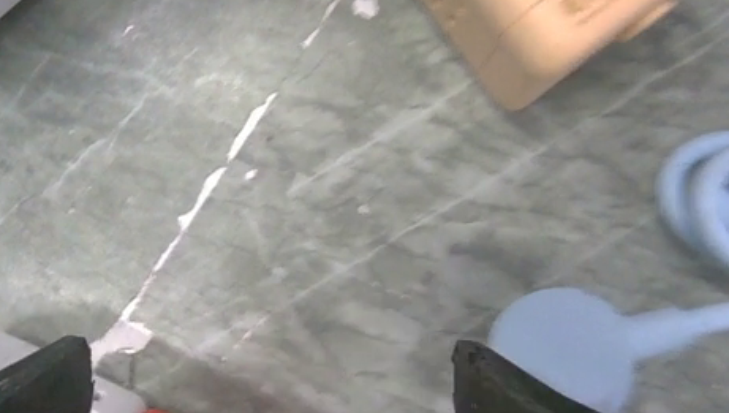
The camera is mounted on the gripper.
<question>What depth does the camera see the spot at column 207, row 8 at, in centimetres?</question>
<answer>21.3</answer>
<question>Is the spot at column 326, row 227 less than 40 centimetres away from where the picture was taken? Return a boolean.</question>
<answer>true</answer>
<question>In this picture, how far from the camera is the spot at column 627, row 159, in centimetres?</question>
<answer>21.4</answer>
<question>the depth at the spot at column 568, row 176, in centimetres?</question>
<answer>21.4</answer>
